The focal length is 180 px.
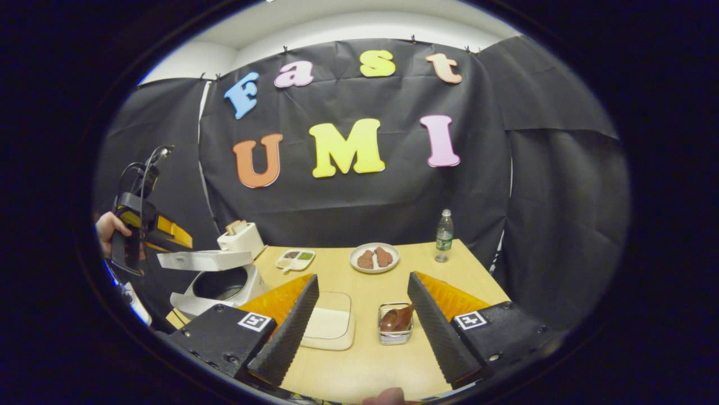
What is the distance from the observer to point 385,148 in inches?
32.08

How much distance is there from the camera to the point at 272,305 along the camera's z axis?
86 millimetres

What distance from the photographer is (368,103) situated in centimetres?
77.2

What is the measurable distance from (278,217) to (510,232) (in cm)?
132.1

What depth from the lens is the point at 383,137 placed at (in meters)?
0.81

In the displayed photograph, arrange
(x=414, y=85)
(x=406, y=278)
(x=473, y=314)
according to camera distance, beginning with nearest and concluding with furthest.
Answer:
(x=473, y=314), (x=406, y=278), (x=414, y=85)

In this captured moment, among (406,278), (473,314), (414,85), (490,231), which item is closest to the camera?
(473,314)

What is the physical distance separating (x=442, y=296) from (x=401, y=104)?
94.3 centimetres

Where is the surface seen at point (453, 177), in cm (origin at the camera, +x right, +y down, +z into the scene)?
(46.2, -16.1, 80.5)

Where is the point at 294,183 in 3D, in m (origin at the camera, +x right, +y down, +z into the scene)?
(-0.334, -0.128, 0.864)

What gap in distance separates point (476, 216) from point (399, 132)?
2.119ft

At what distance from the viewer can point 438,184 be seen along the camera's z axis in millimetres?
819

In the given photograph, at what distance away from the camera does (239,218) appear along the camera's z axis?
89.5cm

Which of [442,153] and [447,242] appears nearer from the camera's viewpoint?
[447,242]

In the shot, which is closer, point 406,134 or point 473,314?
point 473,314

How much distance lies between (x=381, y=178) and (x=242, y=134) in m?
0.83

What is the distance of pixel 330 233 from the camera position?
2.974 ft

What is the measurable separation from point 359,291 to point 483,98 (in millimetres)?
1265

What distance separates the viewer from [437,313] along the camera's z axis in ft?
0.25

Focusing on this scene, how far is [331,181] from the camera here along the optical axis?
86.0 cm

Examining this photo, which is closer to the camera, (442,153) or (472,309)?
(472,309)

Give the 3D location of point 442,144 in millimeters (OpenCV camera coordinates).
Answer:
(403, -341, 774)

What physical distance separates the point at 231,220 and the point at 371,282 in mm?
922
